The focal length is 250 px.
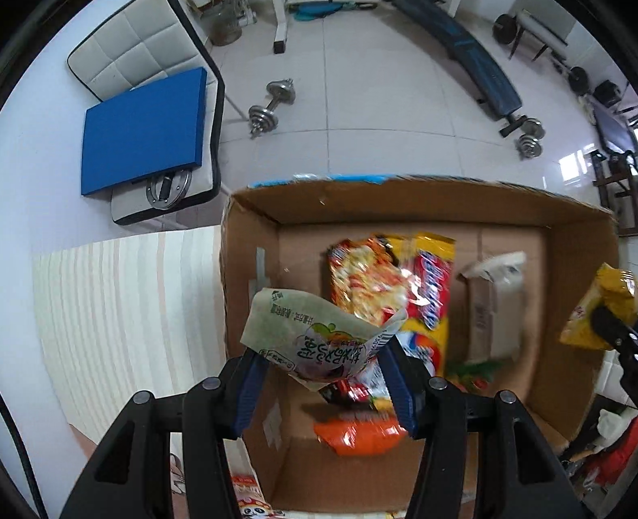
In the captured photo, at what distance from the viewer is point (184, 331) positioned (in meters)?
0.245

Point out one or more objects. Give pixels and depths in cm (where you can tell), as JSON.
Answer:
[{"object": "dumbbell", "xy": [272, 106], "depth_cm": 94.1}, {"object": "striped cream cloth", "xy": [118, 311], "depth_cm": 25.5}, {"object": "panda-print packet", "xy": [250, 499]}, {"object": "orange packet", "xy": [361, 436], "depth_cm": 16.2}, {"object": "open cardboard box", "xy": [248, 254], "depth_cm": 15.8}, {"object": "pale green snack packet", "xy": [317, 335], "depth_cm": 8.4}]

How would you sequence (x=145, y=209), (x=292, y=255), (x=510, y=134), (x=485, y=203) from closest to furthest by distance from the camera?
(x=485, y=203) → (x=292, y=255) → (x=145, y=209) → (x=510, y=134)

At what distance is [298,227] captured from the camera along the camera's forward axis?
8.83 inches

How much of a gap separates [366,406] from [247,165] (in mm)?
1009

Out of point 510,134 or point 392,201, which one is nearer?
point 392,201

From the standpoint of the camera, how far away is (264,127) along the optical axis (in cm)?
94.0

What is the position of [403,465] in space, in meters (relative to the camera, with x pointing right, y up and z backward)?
(0.080, -0.194, -0.165)

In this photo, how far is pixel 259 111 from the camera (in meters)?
0.865

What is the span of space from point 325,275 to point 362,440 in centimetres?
15.0

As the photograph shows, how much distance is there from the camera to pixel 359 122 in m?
0.936

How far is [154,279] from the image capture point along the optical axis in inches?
9.82

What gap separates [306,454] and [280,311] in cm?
20.9

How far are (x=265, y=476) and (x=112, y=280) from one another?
0.308 m

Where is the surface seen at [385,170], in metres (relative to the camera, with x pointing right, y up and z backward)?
(0.263, 0.358, -0.925)

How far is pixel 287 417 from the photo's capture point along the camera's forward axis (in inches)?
8.56

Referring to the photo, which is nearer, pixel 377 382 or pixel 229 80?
pixel 377 382

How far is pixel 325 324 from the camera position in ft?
0.278
